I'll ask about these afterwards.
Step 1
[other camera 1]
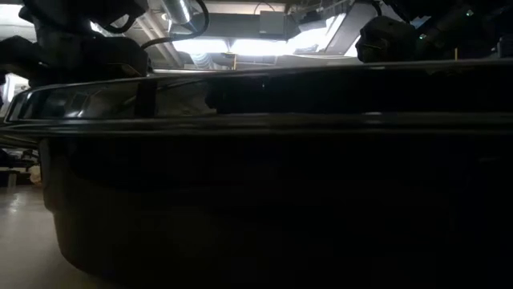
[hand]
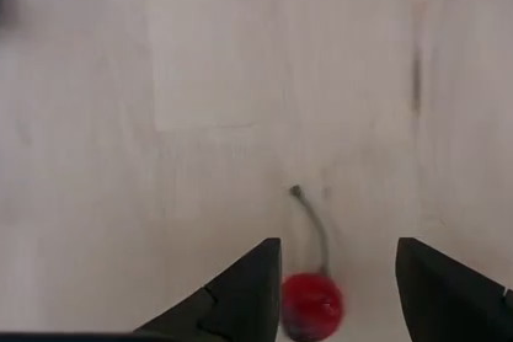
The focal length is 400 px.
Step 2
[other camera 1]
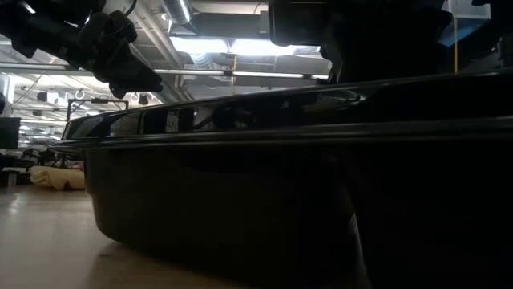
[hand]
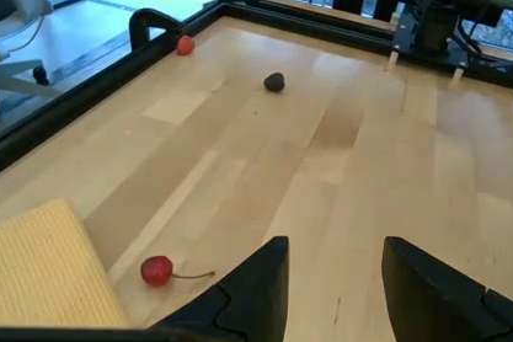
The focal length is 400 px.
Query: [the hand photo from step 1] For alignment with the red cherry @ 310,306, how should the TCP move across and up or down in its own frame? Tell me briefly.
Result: Shift 5 millimeters to the left and 24 millimeters down.
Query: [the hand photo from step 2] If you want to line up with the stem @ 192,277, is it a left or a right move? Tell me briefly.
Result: The answer is left.
